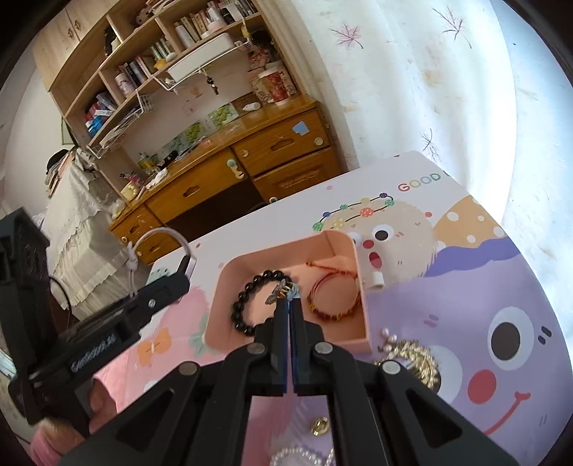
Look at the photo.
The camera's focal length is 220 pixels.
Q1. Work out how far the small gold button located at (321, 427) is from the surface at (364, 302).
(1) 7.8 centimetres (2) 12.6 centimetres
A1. 2

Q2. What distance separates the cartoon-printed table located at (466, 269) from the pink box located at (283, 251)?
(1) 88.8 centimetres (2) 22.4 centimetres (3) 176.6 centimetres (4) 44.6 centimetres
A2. 2

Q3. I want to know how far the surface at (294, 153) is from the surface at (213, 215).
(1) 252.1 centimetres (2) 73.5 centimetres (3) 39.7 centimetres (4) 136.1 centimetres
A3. 2

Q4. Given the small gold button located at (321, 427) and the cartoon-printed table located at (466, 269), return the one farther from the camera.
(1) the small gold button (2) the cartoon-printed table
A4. 2

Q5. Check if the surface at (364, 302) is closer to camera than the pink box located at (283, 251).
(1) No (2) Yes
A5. 2

